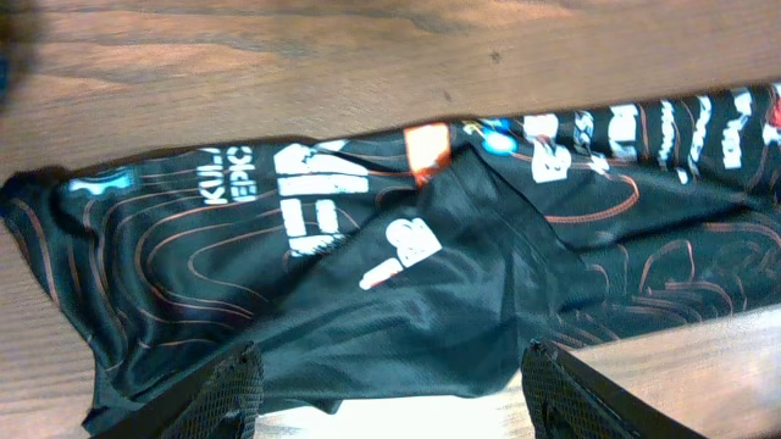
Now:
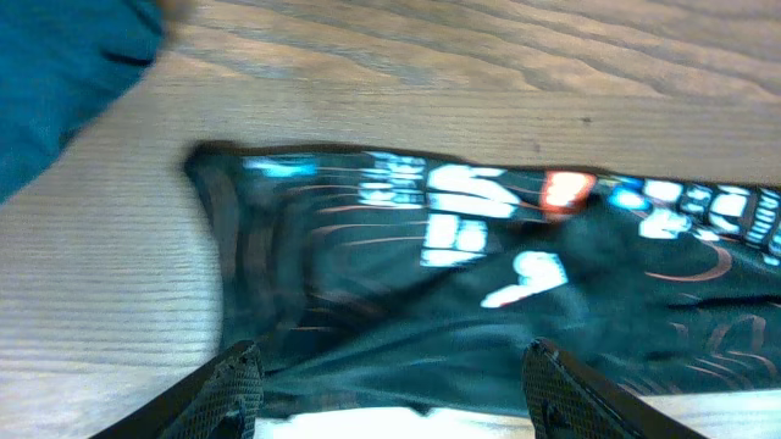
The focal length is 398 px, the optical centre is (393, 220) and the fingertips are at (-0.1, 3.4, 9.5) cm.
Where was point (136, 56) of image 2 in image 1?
out of view
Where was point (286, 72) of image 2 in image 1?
[160, 72]
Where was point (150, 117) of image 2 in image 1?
[26, 147]
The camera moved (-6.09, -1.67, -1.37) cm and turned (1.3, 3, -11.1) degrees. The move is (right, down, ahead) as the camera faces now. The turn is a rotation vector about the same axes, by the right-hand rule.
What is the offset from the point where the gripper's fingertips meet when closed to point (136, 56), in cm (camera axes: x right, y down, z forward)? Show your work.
Match in image 1: out of view, so can't triangulate
Depth ~ 17.4 cm
Right of the camera ~ -11.4 cm
Down from the camera ~ -7.3 cm
From the fingertips = (right, down, depth) - fingertips = (-11.4, -7.3, 17.4) - (-0.1, 3.4, 9.5) = (-11.3, -10.7, 7.9) cm
Between the fingers? no
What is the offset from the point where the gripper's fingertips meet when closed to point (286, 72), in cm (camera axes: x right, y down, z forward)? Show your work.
Match in image 1: (160, 72)
Lens distortion: small
Without the rotation = (160, 72) rotated by (-1.3, -3, 11.1) degrees = (167, 33)
Disparity in x = 167 - 286 = -119 px
Pixels from centre = 167 - 393 = -226 px
Depth = (focal length * move right - pixels from centre * move ahead) / disparity = (398 * (-6.09) - (-226) * (-1.37)) / (-119) = (-2423.82 - 309.62) / (-119) = -2733.44 / (-119) = 23.0 cm
Right of the camera = (x - centre x) * depth / focal length = (286 - 393) * 23.0 / 398 = -6.2 cm
Down from the camera = (y - centre y) * depth / focal length = (72 - 220) * 23.0 / 398 = -8.6 cm
From the fingertips = (right, down, depth) - fingertips = (-6.2, -8.6, 23.0) - (-0.1, 3.4, 9.5) = (-6.1, -12.0, 13.5) cm
Between the fingers? no
